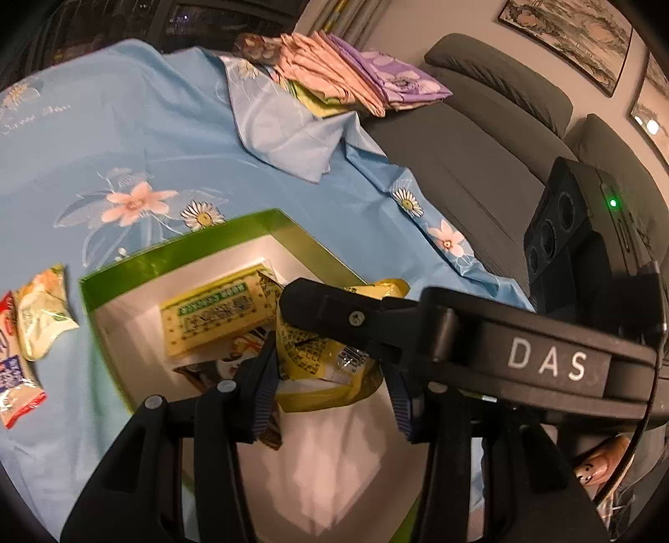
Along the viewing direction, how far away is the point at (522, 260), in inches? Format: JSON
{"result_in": 18.7}

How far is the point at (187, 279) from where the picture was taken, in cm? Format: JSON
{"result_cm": 20.4}

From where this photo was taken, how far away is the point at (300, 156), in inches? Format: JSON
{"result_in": 18.0}

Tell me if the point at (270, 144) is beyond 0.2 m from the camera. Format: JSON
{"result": true}

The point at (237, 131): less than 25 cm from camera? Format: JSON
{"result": false}

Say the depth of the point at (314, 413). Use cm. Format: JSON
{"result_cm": 19.0}

